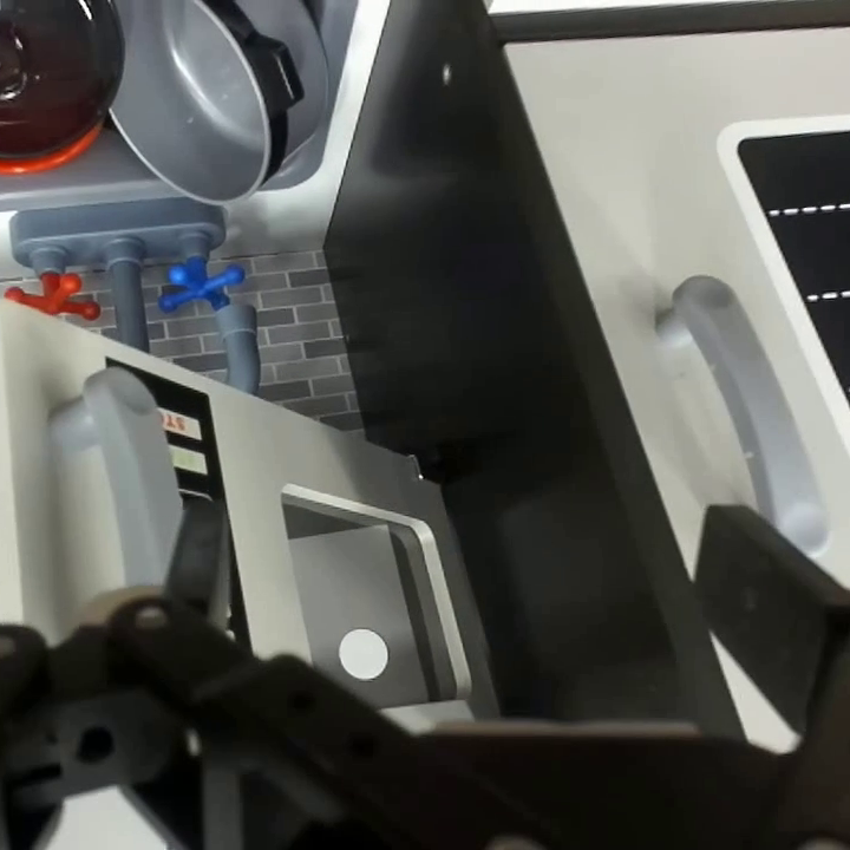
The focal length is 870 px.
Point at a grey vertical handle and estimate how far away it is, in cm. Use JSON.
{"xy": [707, 322], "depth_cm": 27.8}
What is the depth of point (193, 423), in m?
0.286
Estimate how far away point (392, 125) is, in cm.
45.5
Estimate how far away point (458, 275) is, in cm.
39.8
